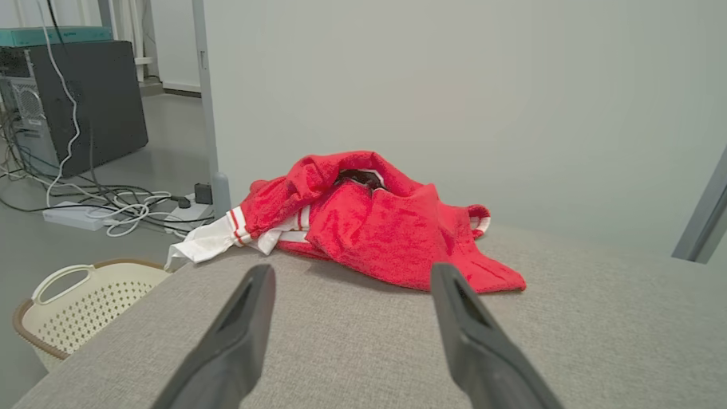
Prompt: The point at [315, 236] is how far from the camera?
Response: 33.6 cm

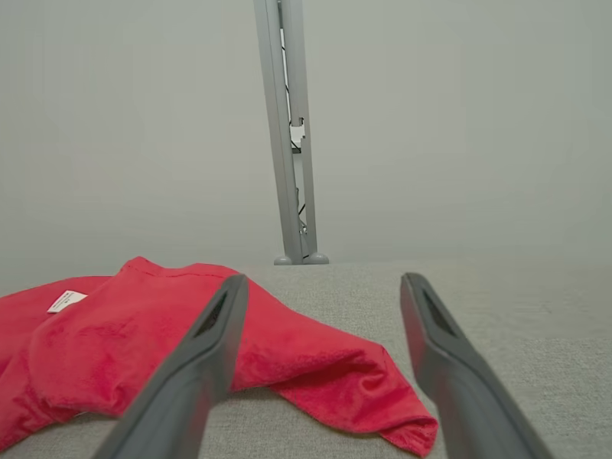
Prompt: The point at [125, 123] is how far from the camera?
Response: 68.2 cm

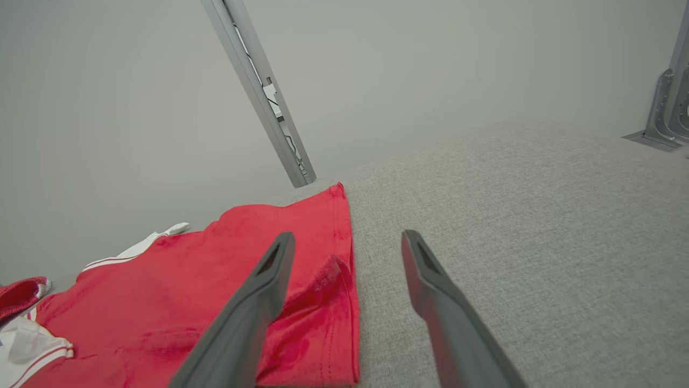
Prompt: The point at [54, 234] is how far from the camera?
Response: 69.0 cm

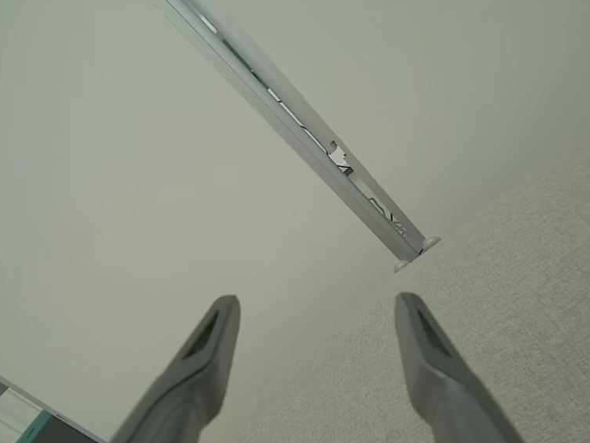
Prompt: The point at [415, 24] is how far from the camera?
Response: 62.2 cm

